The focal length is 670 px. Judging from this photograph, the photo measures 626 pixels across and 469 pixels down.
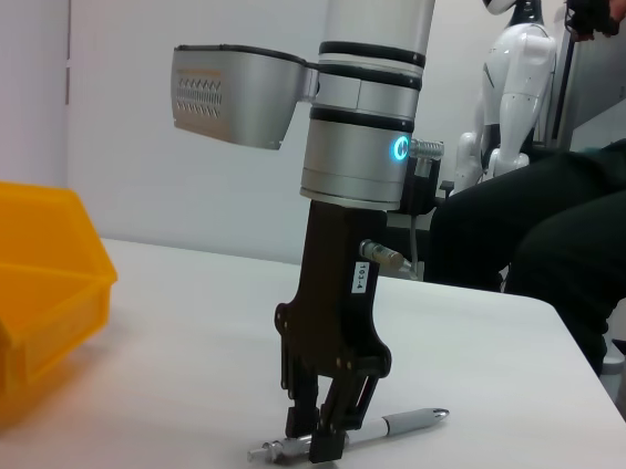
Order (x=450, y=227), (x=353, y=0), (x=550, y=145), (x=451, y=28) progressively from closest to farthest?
1. (x=353, y=0)
2. (x=450, y=227)
3. (x=550, y=145)
4. (x=451, y=28)

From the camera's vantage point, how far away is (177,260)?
30.62 inches

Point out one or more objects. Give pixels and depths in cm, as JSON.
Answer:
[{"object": "pen", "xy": [401, 423], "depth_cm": 44.0}]

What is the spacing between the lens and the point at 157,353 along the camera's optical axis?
1.717 ft

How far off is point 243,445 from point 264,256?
0.43 metres

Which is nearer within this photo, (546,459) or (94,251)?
(546,459)

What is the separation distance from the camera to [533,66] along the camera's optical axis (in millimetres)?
1772

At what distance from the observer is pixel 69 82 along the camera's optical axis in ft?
2.68

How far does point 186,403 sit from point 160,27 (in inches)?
19.62

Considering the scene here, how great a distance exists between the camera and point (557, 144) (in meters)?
1.93

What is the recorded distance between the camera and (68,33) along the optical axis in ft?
2.63

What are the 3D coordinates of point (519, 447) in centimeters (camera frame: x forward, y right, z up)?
(44.3, 13.4, -13.9)

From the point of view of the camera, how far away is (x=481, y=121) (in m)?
2.12

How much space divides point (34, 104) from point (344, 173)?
56.0cm

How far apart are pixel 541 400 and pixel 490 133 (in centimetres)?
157.7

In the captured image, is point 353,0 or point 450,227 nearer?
point 353,0

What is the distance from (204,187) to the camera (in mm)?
820

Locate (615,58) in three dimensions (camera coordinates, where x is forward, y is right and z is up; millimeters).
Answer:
(1880, 833, 488)
